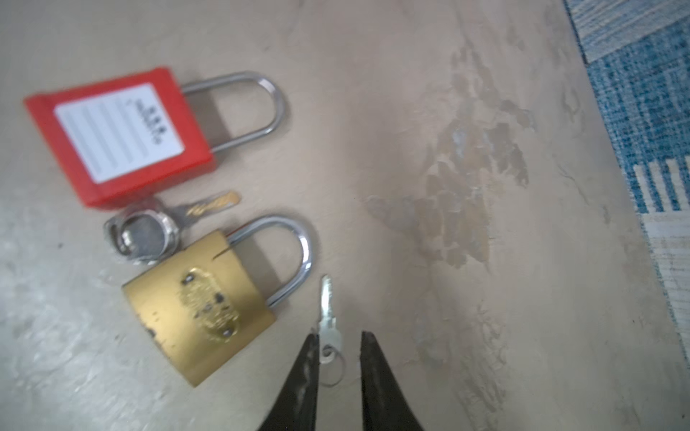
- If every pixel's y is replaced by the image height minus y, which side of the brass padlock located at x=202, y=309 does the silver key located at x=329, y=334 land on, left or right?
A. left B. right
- B
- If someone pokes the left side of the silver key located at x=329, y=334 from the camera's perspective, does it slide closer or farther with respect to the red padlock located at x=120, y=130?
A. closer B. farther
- B
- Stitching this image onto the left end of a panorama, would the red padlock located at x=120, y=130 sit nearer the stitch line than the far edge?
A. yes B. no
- B
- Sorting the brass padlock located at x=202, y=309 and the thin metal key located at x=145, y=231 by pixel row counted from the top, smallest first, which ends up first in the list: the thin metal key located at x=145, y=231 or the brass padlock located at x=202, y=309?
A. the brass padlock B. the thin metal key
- B
